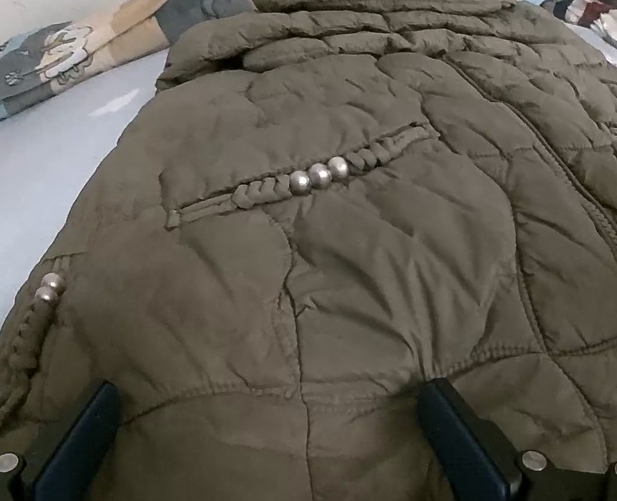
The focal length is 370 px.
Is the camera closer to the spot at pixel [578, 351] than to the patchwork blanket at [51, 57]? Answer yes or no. yes
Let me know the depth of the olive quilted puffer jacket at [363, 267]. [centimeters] 12.3 centimeters from the camera.
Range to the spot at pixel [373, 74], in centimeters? Close to 23.0 centimeters.
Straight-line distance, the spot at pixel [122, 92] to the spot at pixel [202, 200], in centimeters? Roughly 42.3 centimeters.
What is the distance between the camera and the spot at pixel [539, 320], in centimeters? I'd say 9.9 centimeters.
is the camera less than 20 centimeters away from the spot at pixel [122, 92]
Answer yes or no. no
